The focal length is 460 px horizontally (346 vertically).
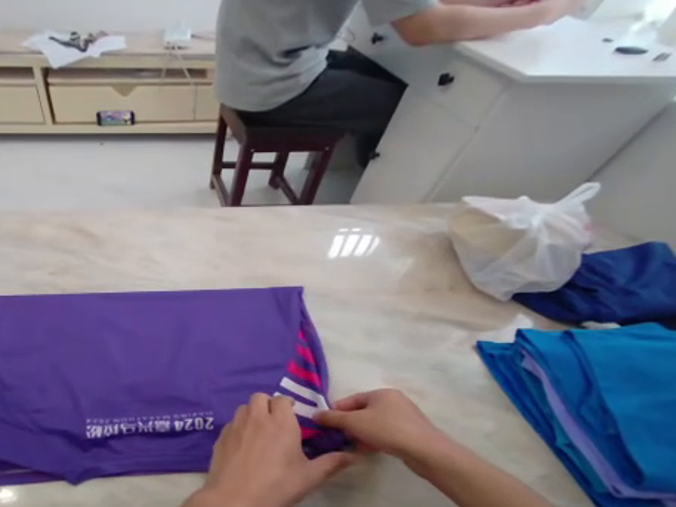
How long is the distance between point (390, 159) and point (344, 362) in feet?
3.04

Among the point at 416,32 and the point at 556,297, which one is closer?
the point at 556,297

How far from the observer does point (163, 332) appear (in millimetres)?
557

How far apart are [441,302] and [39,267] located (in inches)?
24.19

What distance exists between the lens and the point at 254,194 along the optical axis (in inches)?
73.43

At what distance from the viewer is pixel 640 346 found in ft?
2.22

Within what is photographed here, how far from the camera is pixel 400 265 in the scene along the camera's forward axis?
838 millimetres

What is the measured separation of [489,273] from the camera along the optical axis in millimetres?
771

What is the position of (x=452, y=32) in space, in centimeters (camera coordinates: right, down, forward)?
(19.1, -55.6, 104.7)

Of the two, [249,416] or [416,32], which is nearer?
[249,416]

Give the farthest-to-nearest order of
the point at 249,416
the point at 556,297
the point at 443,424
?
the point at 556,297 → the point at 443,424 → the point at 249,416

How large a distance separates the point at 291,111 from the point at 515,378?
3.177 feet

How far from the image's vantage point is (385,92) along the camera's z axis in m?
1.31

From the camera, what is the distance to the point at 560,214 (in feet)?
2.57

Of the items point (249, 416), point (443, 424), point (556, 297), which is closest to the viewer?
point (249, 416)

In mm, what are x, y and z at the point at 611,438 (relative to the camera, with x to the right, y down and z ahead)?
(267, 258, 579)

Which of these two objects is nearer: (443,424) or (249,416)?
(249,416)

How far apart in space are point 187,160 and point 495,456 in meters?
1.67

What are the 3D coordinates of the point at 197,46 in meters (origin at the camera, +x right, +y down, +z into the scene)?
(-0.535, -1.046, 1.752)

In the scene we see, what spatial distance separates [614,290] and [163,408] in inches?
26.06

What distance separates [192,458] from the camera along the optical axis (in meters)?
0.44

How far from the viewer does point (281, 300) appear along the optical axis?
0.66 meters

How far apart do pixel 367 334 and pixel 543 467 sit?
0.844ft
